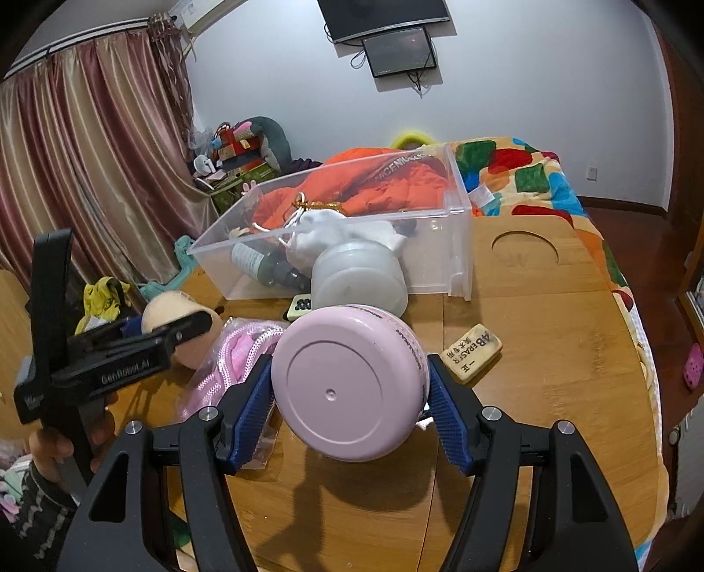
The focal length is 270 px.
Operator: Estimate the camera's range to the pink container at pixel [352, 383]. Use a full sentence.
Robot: In camera coordinates, the pink container at pixel [352, 383] has a depth of 89 millimetres.
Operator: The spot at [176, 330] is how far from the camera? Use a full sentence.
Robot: The picture puts the spot at [176, 330] at a depth of 162 millimetres.
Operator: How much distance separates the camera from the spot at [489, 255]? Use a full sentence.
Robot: The distance between the lens and the spot at [489, 255] is 225 millimetres.
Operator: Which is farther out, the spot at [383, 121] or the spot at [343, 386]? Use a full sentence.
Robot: Of the pair the spot at [383, 121] and the spot at [343, 386], the one farther out is the spot at [383, 121].
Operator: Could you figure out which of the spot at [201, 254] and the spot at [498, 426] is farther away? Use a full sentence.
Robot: When the spot at [201, 254] and the spot at [498, 426] are compared by camera distance, the farther is the spot at [201, 254].
